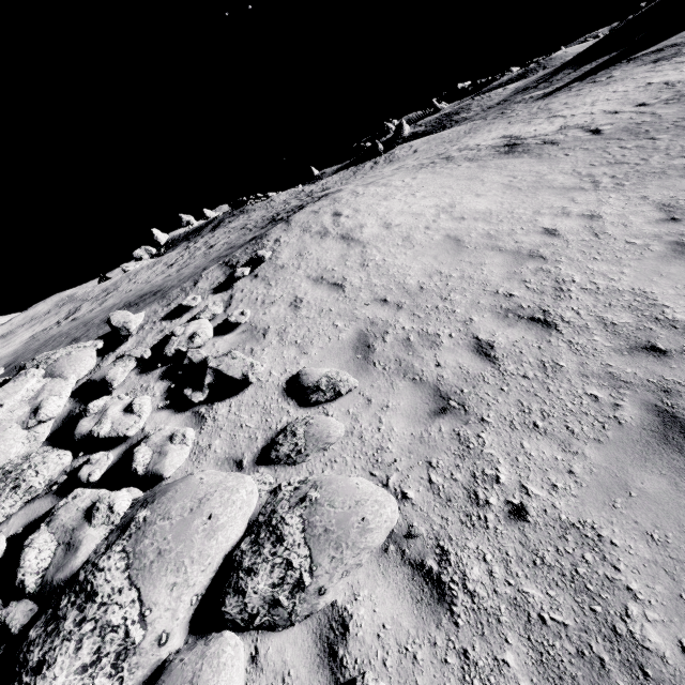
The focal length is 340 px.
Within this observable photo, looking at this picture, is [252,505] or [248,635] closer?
[248,635]

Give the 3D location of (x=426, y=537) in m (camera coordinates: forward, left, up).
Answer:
(3.65, -0.90, -2.08)

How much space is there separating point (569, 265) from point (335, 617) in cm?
675

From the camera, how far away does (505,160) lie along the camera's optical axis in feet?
45.9

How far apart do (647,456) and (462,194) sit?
9.69 meters

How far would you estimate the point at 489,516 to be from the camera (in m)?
3.65

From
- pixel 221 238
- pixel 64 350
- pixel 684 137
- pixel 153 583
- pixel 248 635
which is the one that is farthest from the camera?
pixel 221 238

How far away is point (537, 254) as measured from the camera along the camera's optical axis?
7031 mm

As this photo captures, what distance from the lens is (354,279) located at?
316 inches

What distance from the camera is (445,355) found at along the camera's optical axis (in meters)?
5.51

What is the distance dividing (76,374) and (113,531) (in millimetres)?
4319

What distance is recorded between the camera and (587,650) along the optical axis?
8.96 ft

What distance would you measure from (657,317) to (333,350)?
492 cm

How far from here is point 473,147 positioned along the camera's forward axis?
20141 millimetres

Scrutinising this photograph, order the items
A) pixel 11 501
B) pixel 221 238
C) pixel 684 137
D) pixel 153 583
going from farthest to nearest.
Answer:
1. pixel 221 238
2. pixel 684 137
3. pixel 11 501
4. pixel 153 583

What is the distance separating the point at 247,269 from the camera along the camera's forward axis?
31.0 ft

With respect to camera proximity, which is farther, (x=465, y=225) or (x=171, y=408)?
(x=465, y=225)

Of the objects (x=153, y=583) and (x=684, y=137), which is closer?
(x=153, y=583)

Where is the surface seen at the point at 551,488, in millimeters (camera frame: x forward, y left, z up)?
(3686, -2252, -1572)

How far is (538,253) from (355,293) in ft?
12.7

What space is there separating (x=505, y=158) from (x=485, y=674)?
1647 cm

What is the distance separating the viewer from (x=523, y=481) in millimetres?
3814

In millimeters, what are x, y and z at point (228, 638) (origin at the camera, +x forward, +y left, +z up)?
(3293, 1096, -2845)
